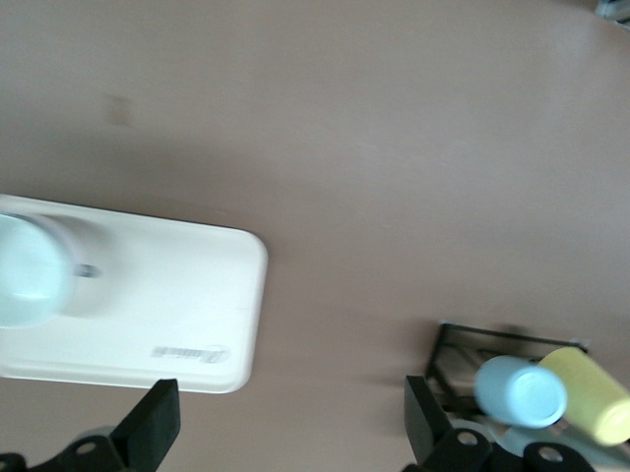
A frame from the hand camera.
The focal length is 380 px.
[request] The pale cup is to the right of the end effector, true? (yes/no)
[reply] No
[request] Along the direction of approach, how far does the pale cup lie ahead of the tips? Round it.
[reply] 10 inches
